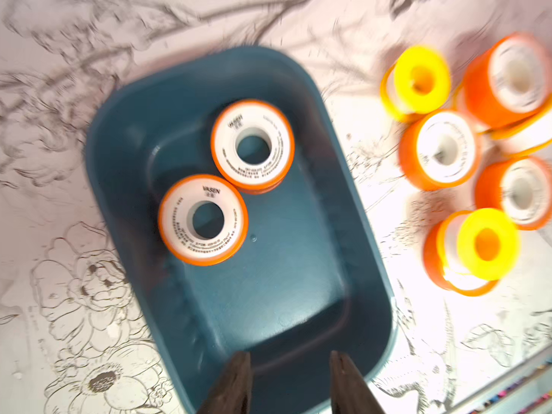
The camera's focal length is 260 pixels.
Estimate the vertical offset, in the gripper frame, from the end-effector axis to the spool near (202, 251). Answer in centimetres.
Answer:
Down by 2.6 cm.
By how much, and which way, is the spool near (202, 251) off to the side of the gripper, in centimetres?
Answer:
Left by 7.3 cm.
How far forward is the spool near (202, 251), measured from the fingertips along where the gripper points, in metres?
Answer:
0.113 m.
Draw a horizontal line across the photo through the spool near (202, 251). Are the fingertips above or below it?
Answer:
Below.
